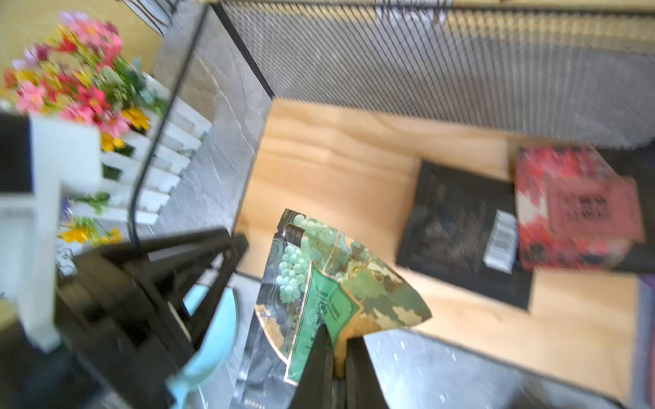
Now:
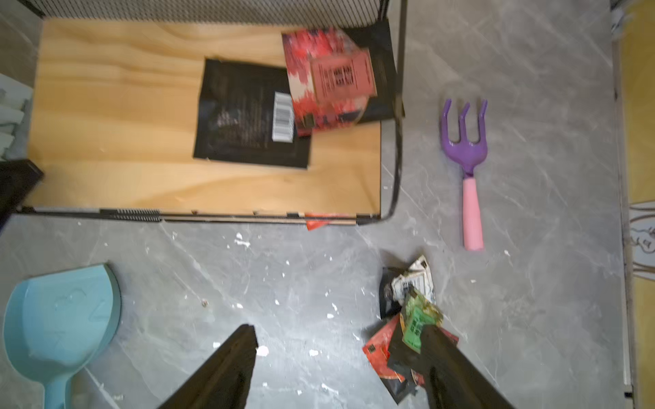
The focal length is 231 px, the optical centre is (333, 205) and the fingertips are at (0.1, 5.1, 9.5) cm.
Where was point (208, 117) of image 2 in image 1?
[417, 223]
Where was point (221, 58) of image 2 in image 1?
[437, 161]
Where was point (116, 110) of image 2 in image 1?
[320, 193]
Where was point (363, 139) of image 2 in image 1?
[609, 292]
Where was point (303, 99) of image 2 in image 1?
[532, 224]
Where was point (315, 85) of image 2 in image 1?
[550, 210]
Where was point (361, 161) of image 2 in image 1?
[606, 321]
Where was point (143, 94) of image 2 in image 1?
[348, 182]
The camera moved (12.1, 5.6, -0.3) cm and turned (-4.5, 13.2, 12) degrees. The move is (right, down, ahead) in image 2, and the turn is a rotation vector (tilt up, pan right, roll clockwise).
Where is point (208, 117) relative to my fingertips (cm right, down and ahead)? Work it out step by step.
Match in image 1: (417, 223)
Lens distortion: small
With the camera's turn undone = (417, 223) rotated by (4.5, -13.2, -12) degrees = (361, 193)
Disparity in x = 361 - 208 = 153 px
Pixels from centre = 361 - 333 = 28 px
Depth = (focal length × move right - pixels from centre × move ahead) / disparity = (231 × 12.1 - 28 × (-0.3)) / 153 = (2795.1 - (-8.4)) / 153 = 2803.5 / 153 = 18.3 cm
Right of the camera ≈ -9.9 cm
Down from the camera ≈ -6.6 cm
From the fingertips = (right, down, depth) - fingertips = (-9.9, -6.6, 18.3) - (0.1, 5.1, 9.5) = (-10.0, -11.7, 8.8) cm
Between the fingers? no
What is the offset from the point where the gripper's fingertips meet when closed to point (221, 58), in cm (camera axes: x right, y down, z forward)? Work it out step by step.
Match in image 1: (437, 161)
Lens distortion: small
With the camera's turn undone = (437, 161) rotated by (4.5, -13.2, -12) degrees = (367, 131)
Disparity in x = 367 - 221 = 146 px
Pixels from centre = 367 - 333 = 34 px
Depth = (focal length × move right - pixels from centre × move ahead) / disparity = (231 × 12.1 - 34 × (-0.3)) / 146 = (2795.1 - (-10.2)) / 146 = 2805.3 / 146 = 19.2 cm
Right of the camera ≈ -9.4 cm
Down from the camera ≈ -11.4 cm
From the fingertips = (right, down, depth) - fingertips = (-9.4, -11.4, 19.2) - (0.1, 5.1, 9.5) = (-9.5, -16.5, 9.7) cm
Between the fingers? no
